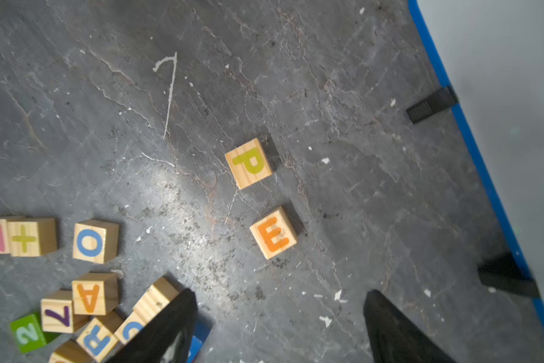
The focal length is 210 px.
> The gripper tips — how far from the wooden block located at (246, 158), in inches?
Roughly 4.0in.
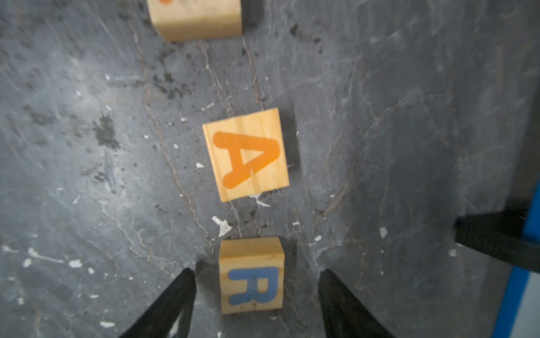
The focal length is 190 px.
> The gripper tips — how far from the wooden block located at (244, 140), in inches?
Roughly 2.6in.
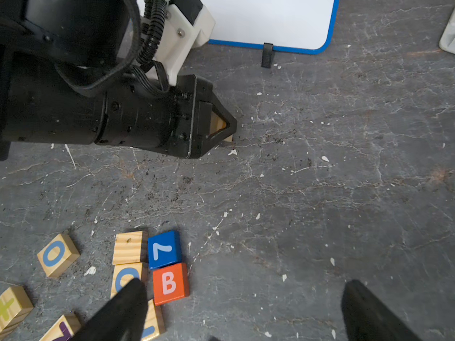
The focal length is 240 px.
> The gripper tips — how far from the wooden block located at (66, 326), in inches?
Roughly 9.6in.
